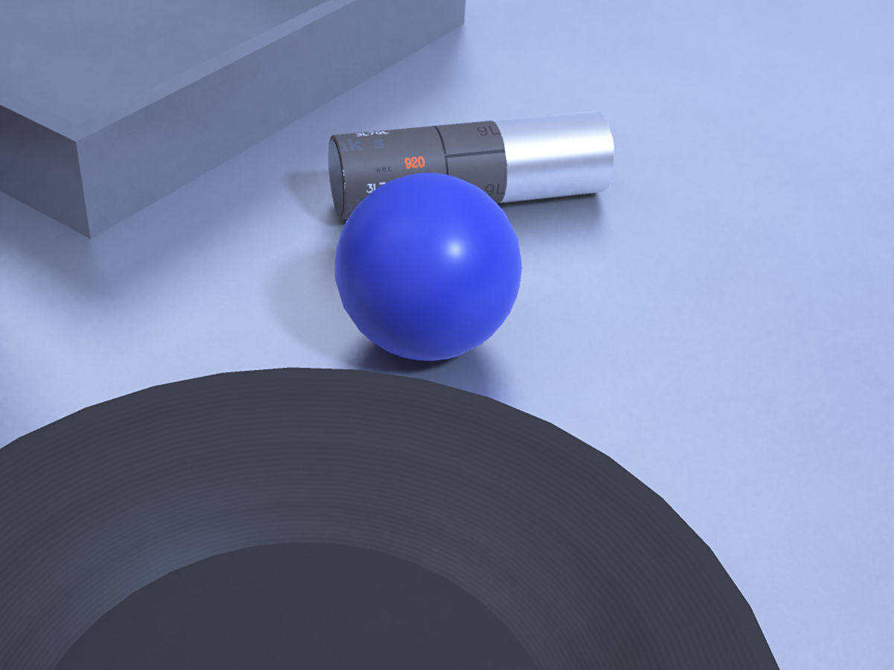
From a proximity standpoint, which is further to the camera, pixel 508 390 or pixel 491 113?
pixel 491 113

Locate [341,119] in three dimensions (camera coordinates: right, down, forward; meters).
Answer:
(-0.030, -0.061, 0.355)

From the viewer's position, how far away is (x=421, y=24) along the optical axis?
0.39m

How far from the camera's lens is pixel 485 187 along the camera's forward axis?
31.2cm

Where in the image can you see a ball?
(428, 266)

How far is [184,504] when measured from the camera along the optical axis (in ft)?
0.74

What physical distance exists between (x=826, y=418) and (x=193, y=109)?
16.9cm

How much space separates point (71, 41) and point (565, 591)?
9.69 inches

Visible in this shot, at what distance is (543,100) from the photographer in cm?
37.0

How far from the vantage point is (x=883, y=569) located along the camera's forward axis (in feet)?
0.77

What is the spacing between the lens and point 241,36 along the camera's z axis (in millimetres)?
384

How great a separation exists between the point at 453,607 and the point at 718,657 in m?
0.05

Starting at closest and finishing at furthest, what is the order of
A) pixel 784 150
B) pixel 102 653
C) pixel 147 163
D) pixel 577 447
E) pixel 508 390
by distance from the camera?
pixel 102 653 → pixel 577 447 → pixel 508 390 → pixel 147 163 → pixel 784 150

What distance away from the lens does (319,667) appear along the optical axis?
0.680 feet

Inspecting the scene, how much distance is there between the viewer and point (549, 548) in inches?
8.70

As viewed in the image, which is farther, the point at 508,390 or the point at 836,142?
the point at 836,142

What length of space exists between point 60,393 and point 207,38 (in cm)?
15.9

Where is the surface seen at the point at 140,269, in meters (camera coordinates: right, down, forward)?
(-0.072, -0.015, 0.295)
